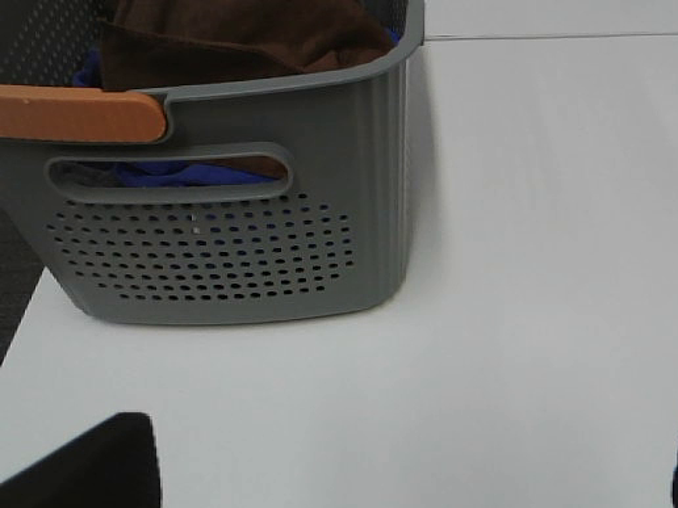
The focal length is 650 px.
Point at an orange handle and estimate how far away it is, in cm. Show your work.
Pixel: (59, 114)
Opposite edges: (82, 140), (84, 88)
Size in the image = √((84 - 82)² + (140 - 88)²) = 52 px
Real size ≈ 2.3 cm
Depth = focal length · real size / size in the image = 650 · 2.3 / 52 = 28.7 cm
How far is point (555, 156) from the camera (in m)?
0.553
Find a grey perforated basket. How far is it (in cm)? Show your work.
Pixel: (310, 243)
Opposite edges: (53, 274), (405, 139)
Size in the image = √((405 - 53)² + (274 - 139)²) = 377 px
Real size ≈ 22.7 cm
Depth = focal length · real size / size in the image = 650 · 22.7 / 377 = 39.1 cm
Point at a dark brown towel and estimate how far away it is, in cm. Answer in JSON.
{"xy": [162, 42], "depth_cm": 42.8}
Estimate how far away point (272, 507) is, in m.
0.359
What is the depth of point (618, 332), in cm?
43.3
